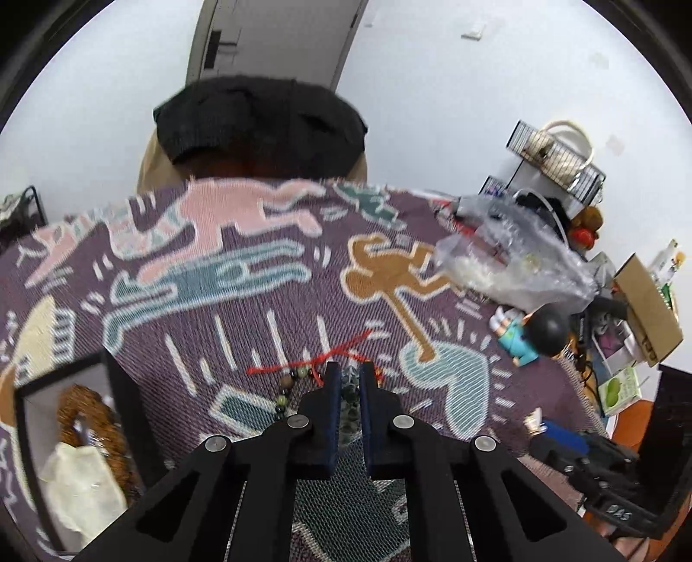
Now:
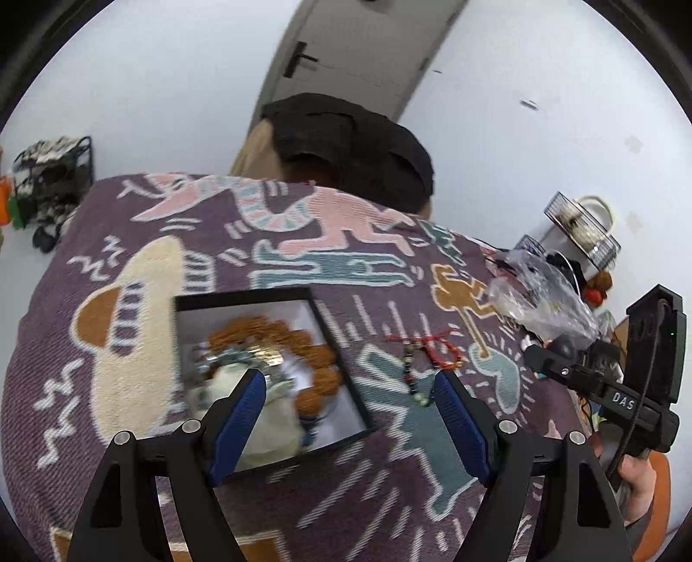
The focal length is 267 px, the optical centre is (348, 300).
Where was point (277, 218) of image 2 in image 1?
[144, 238]
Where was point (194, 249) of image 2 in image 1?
[63, 306]
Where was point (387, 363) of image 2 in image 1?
[249, 410]
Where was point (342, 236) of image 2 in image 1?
[217, 236]
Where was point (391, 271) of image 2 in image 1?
[278, 266]
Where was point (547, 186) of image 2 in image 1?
[505, 122]
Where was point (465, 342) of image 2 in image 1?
[393, 345]
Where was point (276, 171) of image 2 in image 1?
[171, 176]
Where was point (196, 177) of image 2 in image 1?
[71, 219]
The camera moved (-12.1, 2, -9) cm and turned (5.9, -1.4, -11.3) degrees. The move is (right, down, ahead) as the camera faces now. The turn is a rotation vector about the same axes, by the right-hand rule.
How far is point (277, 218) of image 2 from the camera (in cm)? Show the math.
Match in image 1: (144, 238)
Lens distortion: too large to triangulate
Estimated depth ≈ 34.7 cm
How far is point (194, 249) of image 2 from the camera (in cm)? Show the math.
Match in image 1: (63, 306)
Lens distortion: too large to triangulate
Estimated depth ≈ 25.2 cm
